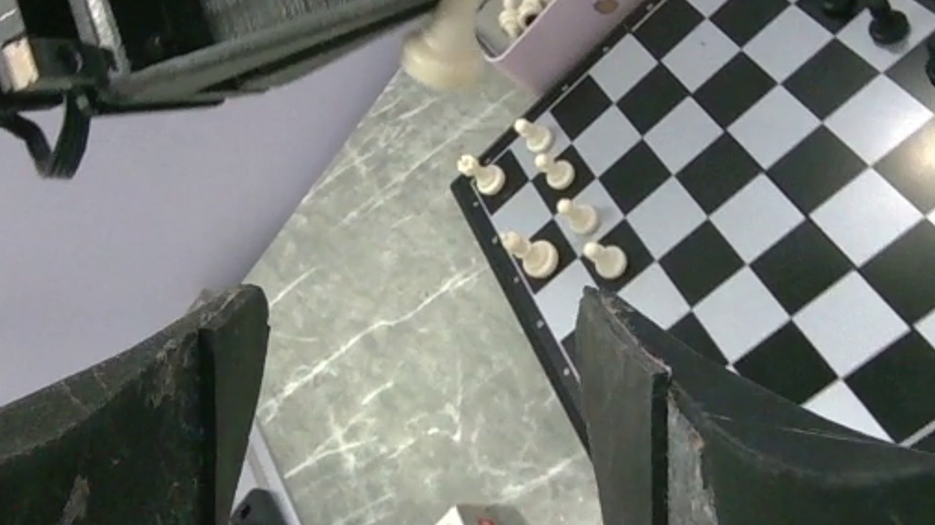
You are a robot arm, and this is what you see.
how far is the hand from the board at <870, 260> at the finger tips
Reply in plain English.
My estimate: 0.243 meters.

